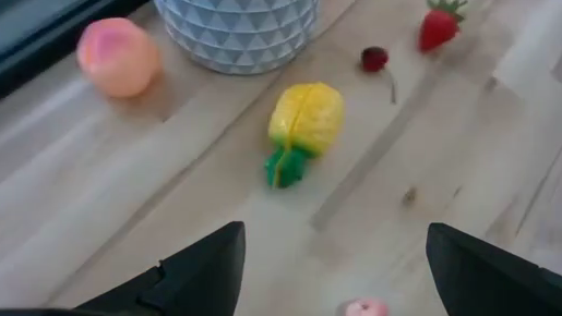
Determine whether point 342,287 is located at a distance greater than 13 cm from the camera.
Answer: yes
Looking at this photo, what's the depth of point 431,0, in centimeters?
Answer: 34.9 cm
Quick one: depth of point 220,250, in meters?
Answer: 0.084 m
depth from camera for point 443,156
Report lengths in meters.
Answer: 0.281 m
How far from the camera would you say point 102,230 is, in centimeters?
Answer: 24.1 cm
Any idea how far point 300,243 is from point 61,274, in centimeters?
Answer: 15.4 cm
